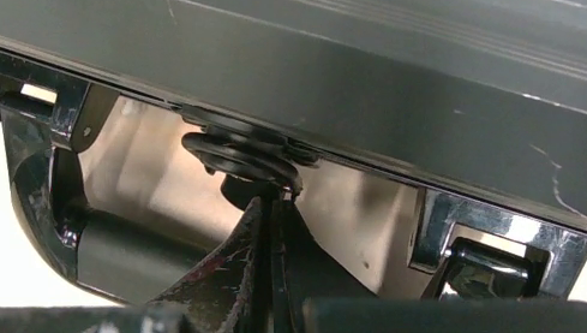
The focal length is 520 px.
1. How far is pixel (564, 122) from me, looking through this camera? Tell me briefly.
Maybe 9 cm.
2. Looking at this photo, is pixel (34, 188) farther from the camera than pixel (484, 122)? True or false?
true
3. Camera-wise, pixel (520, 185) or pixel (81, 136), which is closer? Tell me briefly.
That's pixel (520, 185).
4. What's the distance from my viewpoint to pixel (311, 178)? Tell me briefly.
Close to 16 cm.
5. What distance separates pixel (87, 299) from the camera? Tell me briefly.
Roughly 17 cm from the viewpoint.
